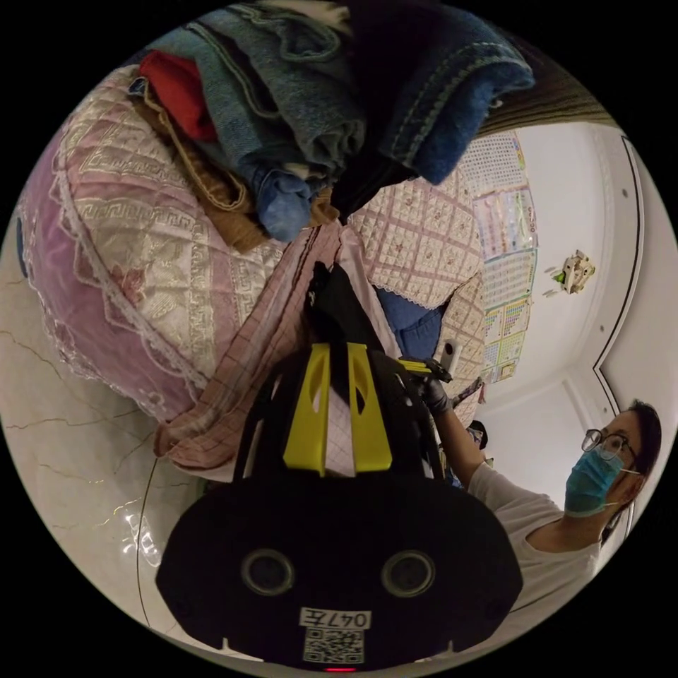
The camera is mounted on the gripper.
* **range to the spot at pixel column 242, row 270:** 18 cm
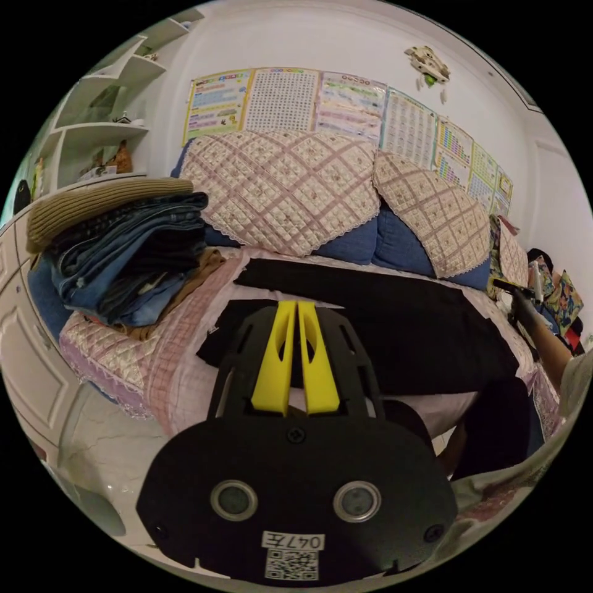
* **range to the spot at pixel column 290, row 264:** 70 cm
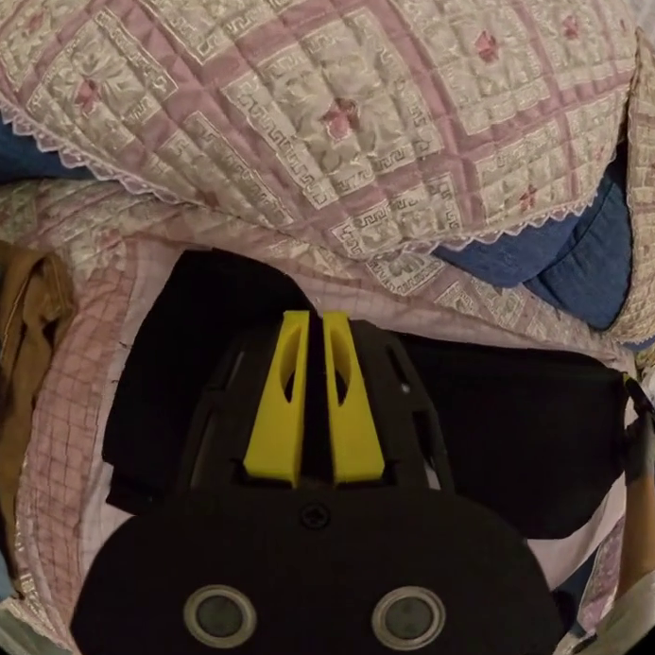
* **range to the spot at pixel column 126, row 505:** 17 cm
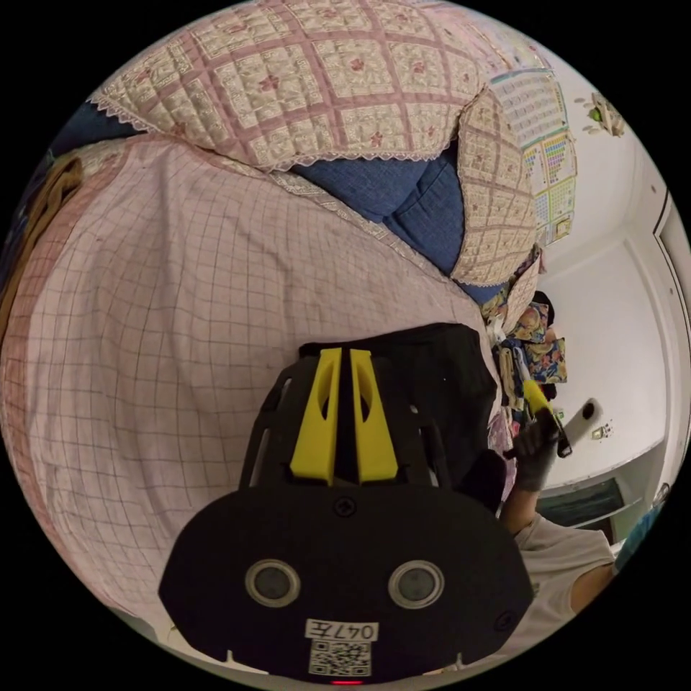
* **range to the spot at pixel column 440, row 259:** 73 cm
